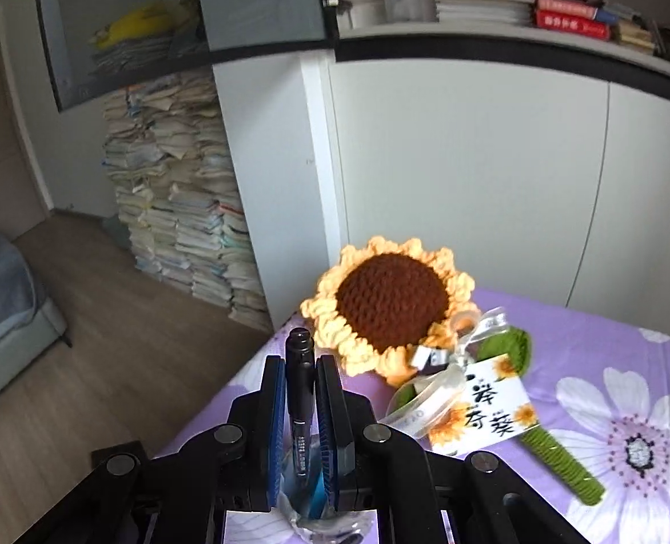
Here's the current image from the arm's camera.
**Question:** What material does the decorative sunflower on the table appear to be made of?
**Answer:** Crocheted yarn

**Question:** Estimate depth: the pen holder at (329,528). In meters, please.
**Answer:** 0.17 m

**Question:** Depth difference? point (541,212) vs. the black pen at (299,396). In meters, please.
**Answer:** 0.45 m

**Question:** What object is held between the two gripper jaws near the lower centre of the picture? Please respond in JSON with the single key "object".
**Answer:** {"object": "black pen"}

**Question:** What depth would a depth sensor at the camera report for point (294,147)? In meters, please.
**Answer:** 0.67 m

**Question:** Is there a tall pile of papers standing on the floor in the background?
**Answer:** Yes, a tall pile of papers stands on the floor in the background.

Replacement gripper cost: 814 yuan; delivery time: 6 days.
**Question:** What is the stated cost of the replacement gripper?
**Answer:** 814 yuan

